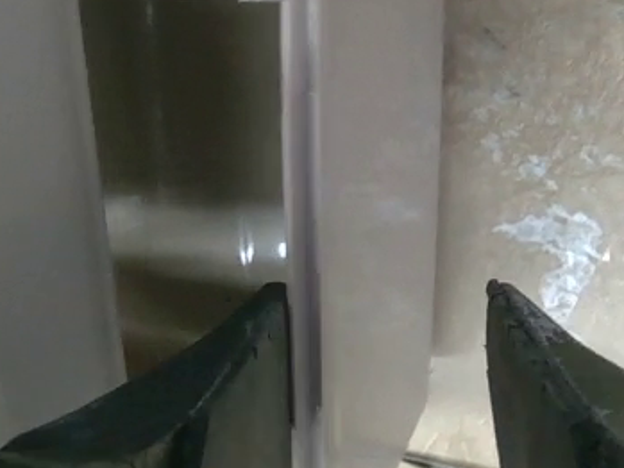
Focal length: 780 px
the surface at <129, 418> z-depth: 8.8cm
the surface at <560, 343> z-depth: 10.6cm
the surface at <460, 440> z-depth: 28.3cm
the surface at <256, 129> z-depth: 24.6cm
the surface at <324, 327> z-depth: 14.0cm
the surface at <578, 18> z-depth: 21.2cm
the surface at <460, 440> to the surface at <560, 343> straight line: 18.8cm
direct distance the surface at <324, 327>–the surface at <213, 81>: 12.6cm
